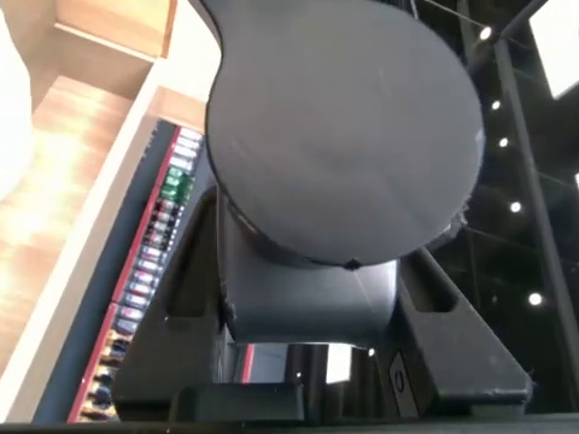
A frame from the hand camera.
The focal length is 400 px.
Q: Is the point at (60, 288) nearer than 34 centimeters to the camera or not?
A: Nope.
Q: What's the distance from my viewpoint to the point at (171, 92)? No need to be exact.
A: Maybe 99 centimeters.
Q: In this photo, does the point at (36, 377) lie less than 90 centimeters from the point the shot was taken from?
A: Yep.
Q: Please verify whether the lens is less than 50 centimeters from the point at (51, 48).
A: Nope.
Q: In terms of distance from the camera, does the point at (83, 253) exceed the point at (115, 121)?
A: Nope.
